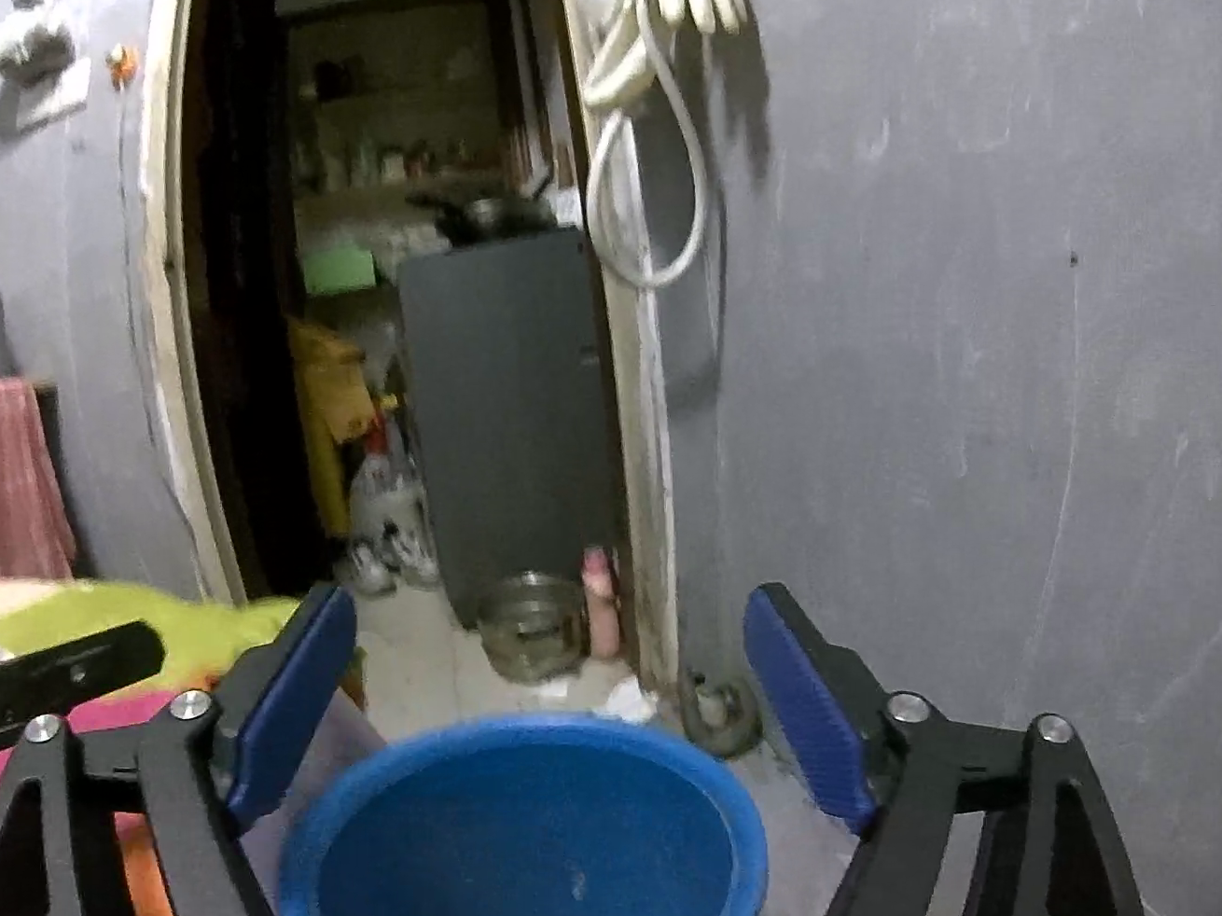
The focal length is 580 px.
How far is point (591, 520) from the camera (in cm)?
127.0
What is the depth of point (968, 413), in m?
0.378
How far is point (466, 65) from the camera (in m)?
1.853
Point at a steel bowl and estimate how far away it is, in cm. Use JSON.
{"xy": [530, 637], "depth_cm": 103.4}
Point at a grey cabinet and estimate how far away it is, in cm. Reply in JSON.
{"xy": [511, 418], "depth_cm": 120.1}
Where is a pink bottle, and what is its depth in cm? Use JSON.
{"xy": [602, 600], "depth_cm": 107.5}
